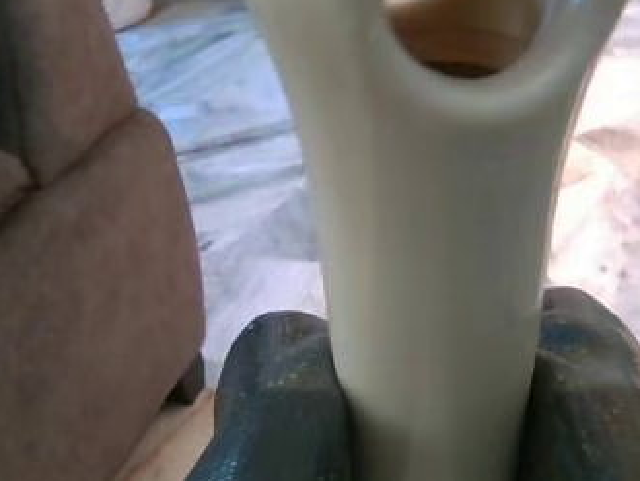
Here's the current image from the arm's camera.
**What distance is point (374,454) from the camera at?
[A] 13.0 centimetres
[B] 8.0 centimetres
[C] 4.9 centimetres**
B

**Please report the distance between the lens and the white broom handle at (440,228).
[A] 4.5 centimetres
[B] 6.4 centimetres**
B

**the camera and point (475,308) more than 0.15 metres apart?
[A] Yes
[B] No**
B

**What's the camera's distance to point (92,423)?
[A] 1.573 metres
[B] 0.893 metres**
B

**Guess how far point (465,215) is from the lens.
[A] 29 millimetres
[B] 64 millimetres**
B

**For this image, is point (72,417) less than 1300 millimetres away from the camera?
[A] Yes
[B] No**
A

